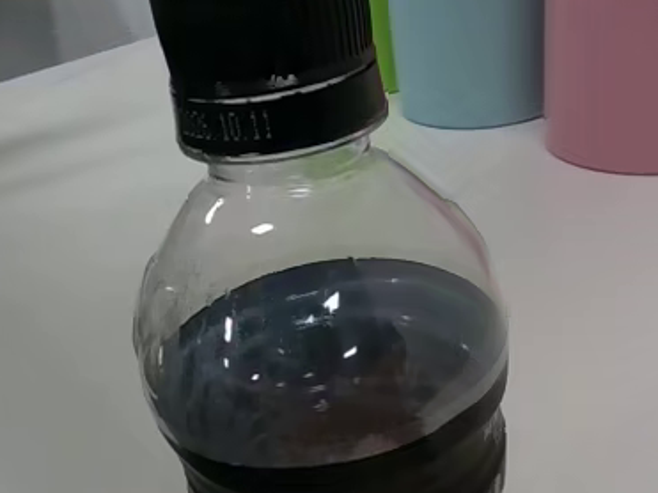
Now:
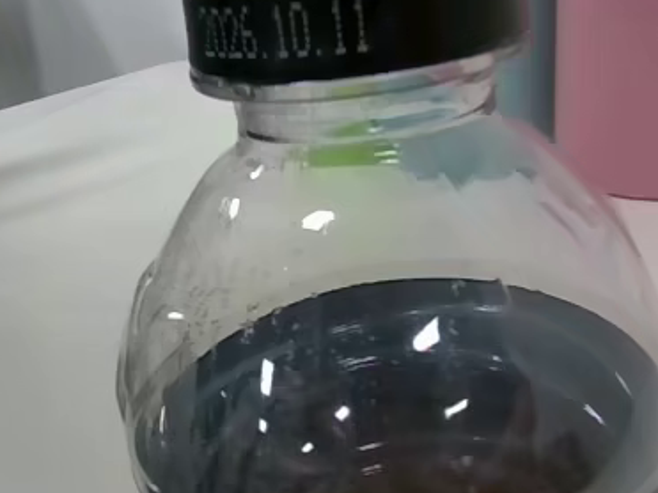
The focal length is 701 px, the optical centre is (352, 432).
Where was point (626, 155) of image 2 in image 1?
[607, 131]
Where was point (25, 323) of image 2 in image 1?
[53, 286]
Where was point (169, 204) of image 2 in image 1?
[183, 174]
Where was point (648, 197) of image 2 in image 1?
[626, 171]
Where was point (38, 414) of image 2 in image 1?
[67, 366]
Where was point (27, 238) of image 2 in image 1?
[52, 206]
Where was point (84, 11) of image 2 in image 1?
out of view
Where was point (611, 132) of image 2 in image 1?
[592, 109]
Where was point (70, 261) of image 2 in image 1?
[92, 228]
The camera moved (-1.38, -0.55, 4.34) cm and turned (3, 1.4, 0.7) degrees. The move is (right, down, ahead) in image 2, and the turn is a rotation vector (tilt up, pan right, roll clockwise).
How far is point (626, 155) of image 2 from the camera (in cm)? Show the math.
Match in image 1: (607, 131)
Lens distortion: small
With the camera's turn undone = (607, 131) rotated by (-3, -1.4, -0.7) degrees = (579, 173)
Shift in x = 579 − 626 = -47 px
Pixels from centre = 579 − 352 = 227 px
Depth = (focal length × move right − pixels from centre × move ahead) ÷ shift = (701 × (-1.38) − 227 × 4.34) ÷ (-47) = (-967.38 − 985.18) ÷ (-47) = -1952.56 ÷ (-47) = 41.5 cm
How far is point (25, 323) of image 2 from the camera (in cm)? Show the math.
Match in image 1: (53, 286)
Lens distortion: small
With the camera's turn undone = (53, 286) rotated by (-3, -1.4, -0.7) degrees = (34, 326)
Shift in x = 34 − 25 = 9 px, too small to triangulate
Depth by eye ≈ 40.7 cm
